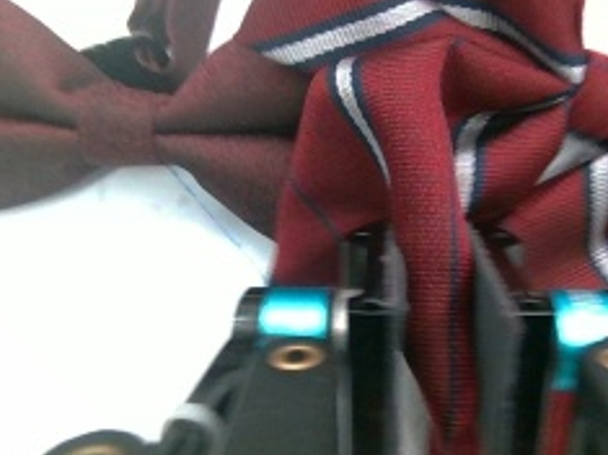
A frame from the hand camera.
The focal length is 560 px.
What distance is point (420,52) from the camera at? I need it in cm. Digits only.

8.2

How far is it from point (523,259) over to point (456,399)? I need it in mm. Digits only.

26

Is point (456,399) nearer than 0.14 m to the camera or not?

Yes

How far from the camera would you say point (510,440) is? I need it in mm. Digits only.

72

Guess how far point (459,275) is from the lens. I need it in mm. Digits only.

81

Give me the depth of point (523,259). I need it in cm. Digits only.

9.1

